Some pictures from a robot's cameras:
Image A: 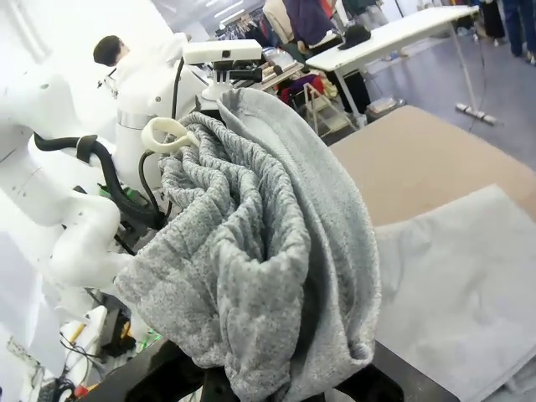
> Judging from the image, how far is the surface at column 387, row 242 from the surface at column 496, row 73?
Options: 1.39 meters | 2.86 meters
2.86 meters
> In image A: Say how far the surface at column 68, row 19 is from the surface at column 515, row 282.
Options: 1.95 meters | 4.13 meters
4.13 meters
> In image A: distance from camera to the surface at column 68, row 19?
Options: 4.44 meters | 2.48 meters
2.48 meters
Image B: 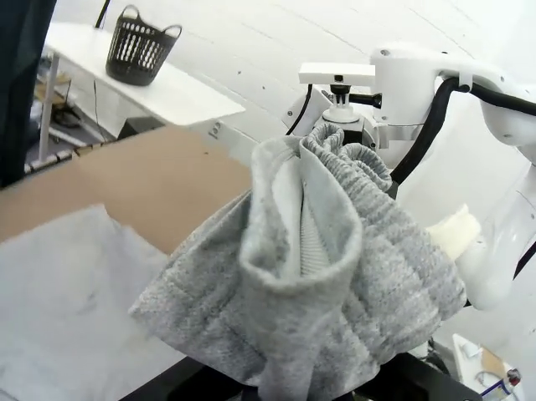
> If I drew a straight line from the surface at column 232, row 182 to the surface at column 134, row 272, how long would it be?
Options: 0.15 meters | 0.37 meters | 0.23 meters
0.37 meters
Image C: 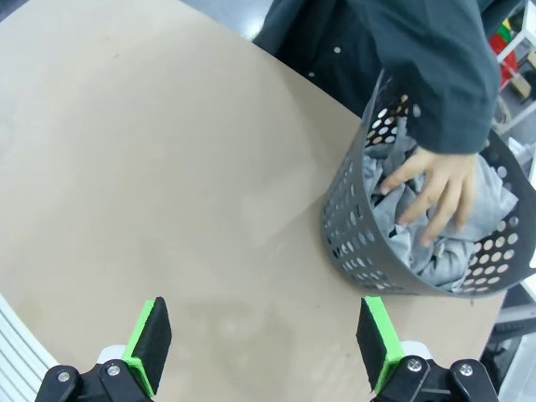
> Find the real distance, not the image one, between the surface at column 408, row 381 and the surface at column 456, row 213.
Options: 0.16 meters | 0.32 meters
0.32 meters
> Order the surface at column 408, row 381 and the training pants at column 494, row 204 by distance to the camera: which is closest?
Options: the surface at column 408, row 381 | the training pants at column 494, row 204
the surface at column 408, row 381
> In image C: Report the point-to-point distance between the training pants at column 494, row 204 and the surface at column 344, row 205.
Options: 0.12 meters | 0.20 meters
0.20 meters
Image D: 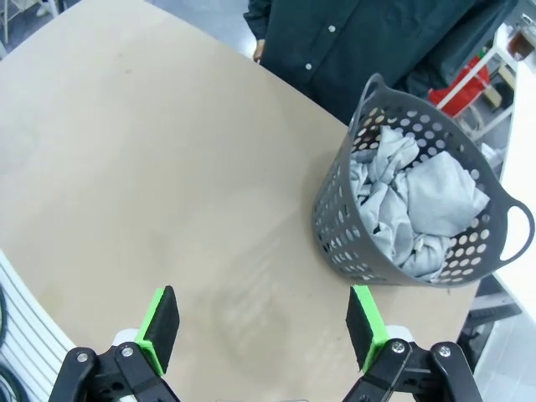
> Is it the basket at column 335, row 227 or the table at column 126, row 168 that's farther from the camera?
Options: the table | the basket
the table
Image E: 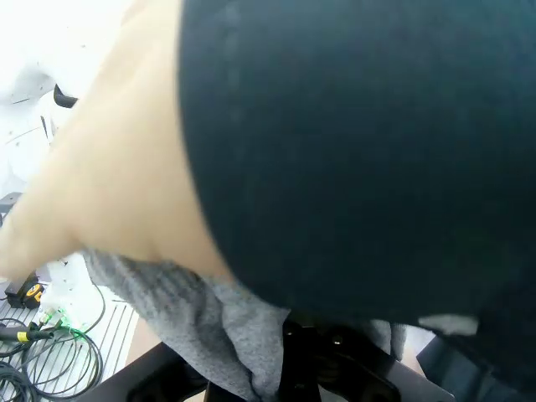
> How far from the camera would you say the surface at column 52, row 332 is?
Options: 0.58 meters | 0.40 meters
0.58 meters
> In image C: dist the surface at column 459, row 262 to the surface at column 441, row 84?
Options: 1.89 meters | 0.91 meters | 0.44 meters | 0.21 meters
0.21 meters
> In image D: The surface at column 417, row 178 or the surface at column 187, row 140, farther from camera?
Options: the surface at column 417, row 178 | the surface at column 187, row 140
the surface at column 187, row 140
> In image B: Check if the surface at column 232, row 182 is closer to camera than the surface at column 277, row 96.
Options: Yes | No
Yes
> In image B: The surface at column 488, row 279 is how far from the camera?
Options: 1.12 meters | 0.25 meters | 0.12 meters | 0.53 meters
0.53 meters
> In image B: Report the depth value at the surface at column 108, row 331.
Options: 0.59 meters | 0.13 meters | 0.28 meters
0.28 meters
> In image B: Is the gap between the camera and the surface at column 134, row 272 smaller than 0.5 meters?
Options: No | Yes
Yes
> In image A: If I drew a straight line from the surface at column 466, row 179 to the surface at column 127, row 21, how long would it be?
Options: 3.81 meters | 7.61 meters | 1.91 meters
3.81 meters
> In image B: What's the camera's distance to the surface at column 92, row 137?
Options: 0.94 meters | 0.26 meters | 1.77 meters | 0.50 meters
1.77 meters
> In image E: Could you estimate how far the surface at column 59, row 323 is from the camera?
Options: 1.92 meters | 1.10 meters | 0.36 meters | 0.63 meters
0.63 meters
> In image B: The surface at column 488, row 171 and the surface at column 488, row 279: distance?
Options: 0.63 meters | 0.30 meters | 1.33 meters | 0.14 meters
1.33 meters
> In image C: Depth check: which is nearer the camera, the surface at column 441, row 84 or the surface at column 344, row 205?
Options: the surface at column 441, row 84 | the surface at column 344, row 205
the surface at column 441, row 84
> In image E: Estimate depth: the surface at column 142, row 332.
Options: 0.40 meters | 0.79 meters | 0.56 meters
0.56 meters
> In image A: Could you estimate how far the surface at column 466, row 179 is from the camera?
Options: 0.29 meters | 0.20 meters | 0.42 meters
0.42 meters
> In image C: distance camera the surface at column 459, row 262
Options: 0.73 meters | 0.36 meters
0.36 meters
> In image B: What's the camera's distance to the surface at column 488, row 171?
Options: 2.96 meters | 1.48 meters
1.48 meters
